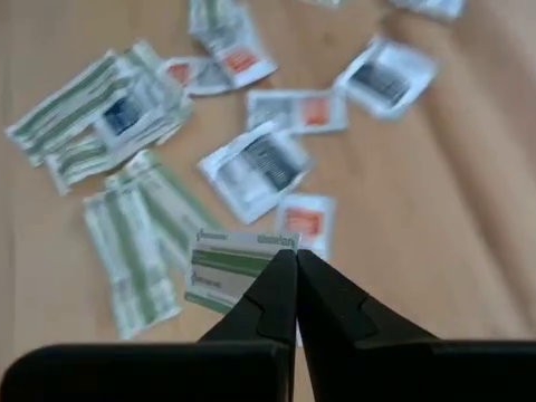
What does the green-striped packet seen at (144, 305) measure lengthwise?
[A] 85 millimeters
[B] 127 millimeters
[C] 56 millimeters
[A] 85 millimeters

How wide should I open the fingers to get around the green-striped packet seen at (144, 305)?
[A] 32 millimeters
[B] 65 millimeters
[A] 32 millimeters

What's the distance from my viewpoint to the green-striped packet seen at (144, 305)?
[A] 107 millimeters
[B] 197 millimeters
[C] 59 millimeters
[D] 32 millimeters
[B] 197 millimeters

